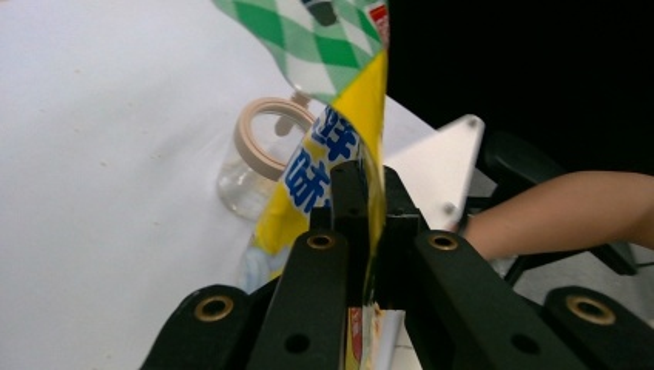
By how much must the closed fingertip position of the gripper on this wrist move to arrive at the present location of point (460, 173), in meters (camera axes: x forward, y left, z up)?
(0.077, -0.066, 0.013)

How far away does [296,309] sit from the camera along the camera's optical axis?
5.5 cm

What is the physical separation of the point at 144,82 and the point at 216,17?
168 millimetres

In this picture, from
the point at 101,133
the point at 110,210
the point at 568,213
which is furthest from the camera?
the point at 568,213

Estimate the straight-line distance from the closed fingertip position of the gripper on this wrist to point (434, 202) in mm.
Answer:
92

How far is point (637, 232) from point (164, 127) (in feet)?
1.636

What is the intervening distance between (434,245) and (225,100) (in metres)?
0.364

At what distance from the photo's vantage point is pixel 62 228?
25.2 centimetres

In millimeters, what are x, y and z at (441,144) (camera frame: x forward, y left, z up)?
(195, -68, 23)

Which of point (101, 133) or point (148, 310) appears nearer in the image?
point (148, 310)

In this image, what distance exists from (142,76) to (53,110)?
3.61 inches

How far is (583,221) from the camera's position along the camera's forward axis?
337 mm

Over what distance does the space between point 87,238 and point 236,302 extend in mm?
261

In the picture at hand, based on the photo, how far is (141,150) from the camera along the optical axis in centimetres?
31.3

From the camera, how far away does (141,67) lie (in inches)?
14.23

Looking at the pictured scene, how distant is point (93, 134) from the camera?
300 mm

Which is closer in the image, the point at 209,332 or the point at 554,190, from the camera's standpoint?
the point at 209,332

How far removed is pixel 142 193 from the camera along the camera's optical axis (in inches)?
11.54

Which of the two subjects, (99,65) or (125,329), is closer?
(125,329)

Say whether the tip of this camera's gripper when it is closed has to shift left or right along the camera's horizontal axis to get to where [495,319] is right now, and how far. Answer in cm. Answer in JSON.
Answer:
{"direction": "right", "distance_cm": 1.6}

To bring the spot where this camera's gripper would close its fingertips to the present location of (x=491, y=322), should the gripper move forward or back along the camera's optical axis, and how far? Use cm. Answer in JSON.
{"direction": "back", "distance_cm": 6.0}

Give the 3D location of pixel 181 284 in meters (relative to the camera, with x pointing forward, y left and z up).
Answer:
(0.270, 0.117, -0.081)

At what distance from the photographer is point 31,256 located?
23.6cm

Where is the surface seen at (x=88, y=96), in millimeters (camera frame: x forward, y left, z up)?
(317, 227, 84)

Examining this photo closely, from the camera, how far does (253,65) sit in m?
0.444

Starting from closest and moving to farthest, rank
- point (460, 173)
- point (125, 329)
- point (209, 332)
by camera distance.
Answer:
point (209, 332) < point (460, 173) < point (125, 329)

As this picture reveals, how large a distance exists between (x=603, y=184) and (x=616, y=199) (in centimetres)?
1.9
